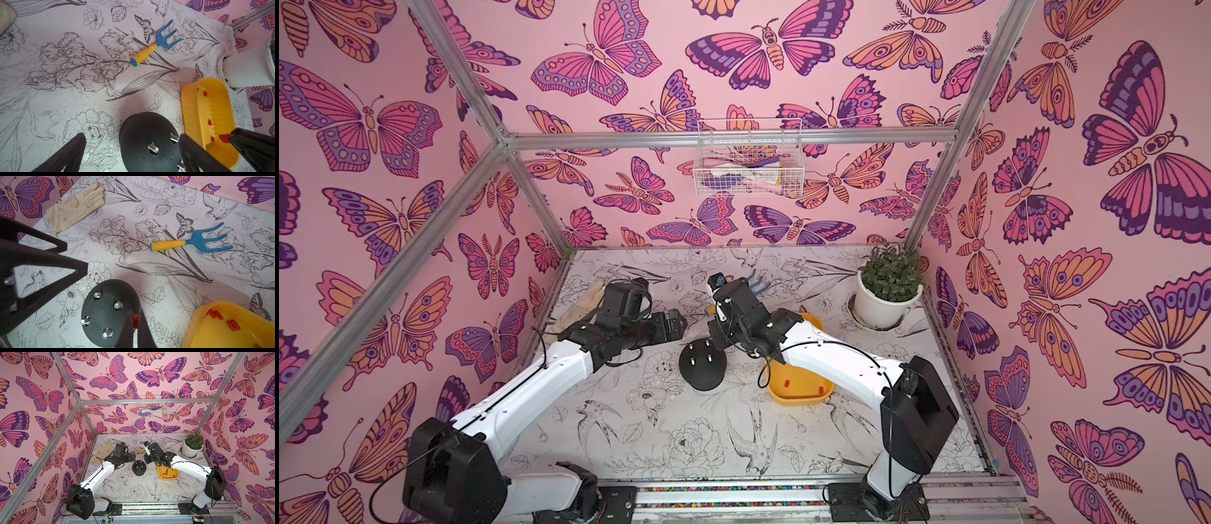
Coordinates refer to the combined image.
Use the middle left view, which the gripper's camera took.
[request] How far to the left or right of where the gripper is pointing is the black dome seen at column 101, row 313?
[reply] left by 5.4 centimeters
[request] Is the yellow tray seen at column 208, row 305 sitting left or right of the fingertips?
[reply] right
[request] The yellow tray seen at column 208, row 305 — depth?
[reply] roughly 18.7 centimeters
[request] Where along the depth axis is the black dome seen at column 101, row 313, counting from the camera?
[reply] roughly 15.2 centimeters
